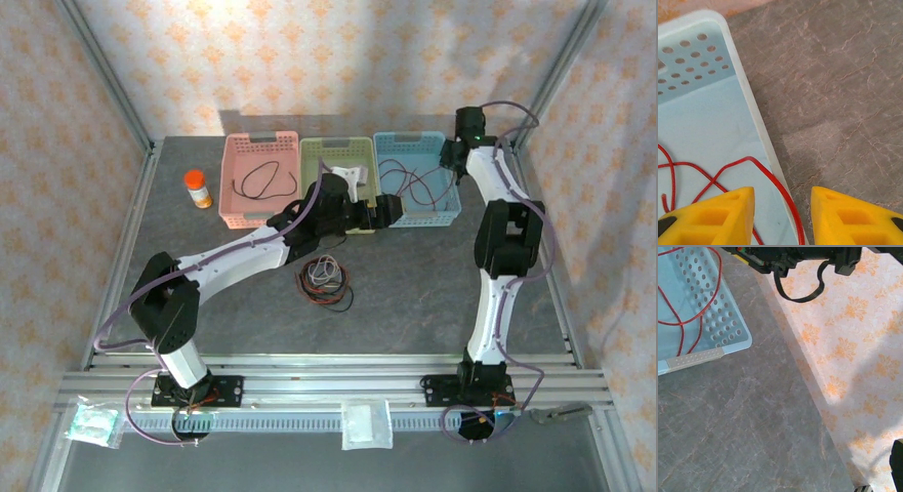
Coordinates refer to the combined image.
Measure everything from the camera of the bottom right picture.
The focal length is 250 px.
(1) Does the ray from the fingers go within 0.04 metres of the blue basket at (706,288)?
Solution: no
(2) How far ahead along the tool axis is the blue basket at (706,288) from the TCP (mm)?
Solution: About 329 millimetres along the axis.
